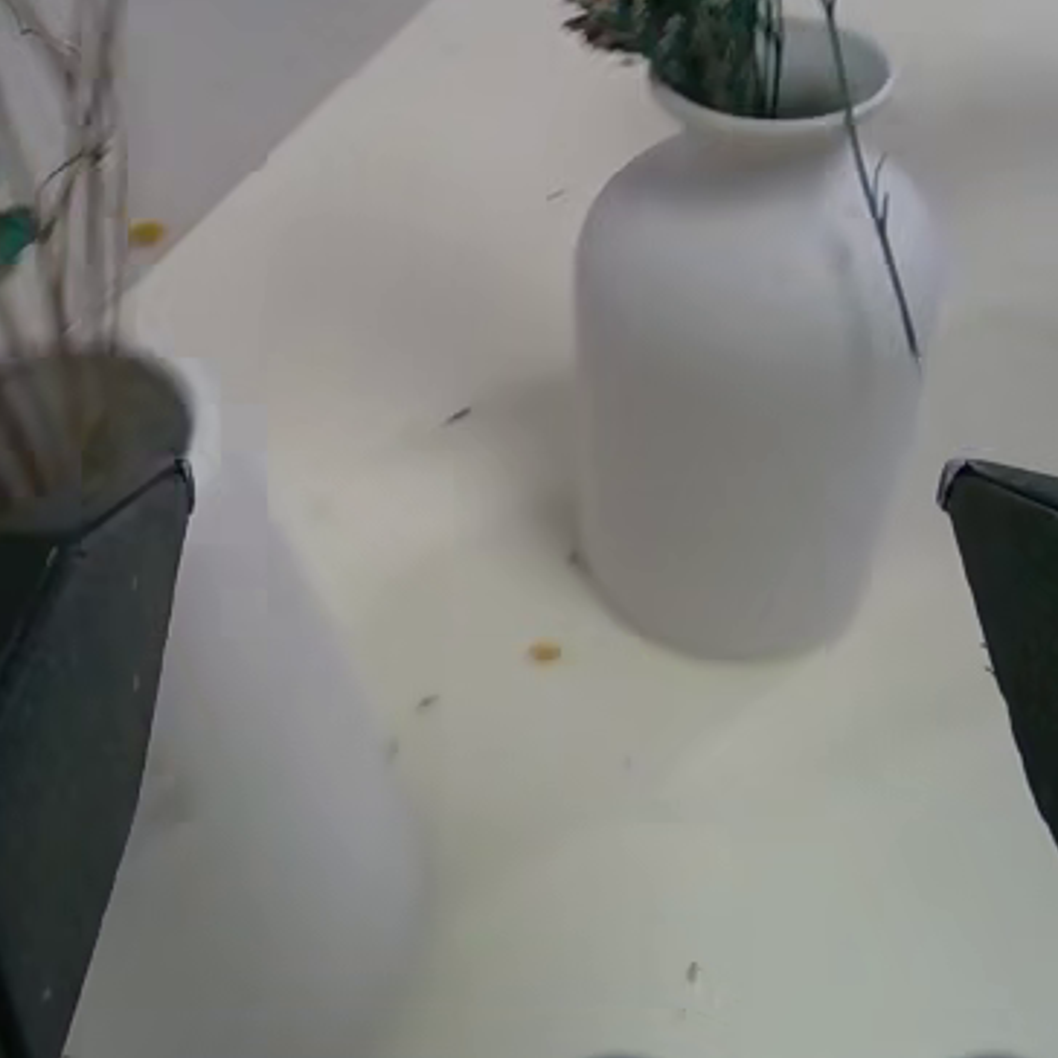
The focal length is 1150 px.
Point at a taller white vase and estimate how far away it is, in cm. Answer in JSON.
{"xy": [754, 376], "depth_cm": 22.3}
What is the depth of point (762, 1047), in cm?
21.9
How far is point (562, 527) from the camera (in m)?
0.320
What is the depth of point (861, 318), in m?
0.220
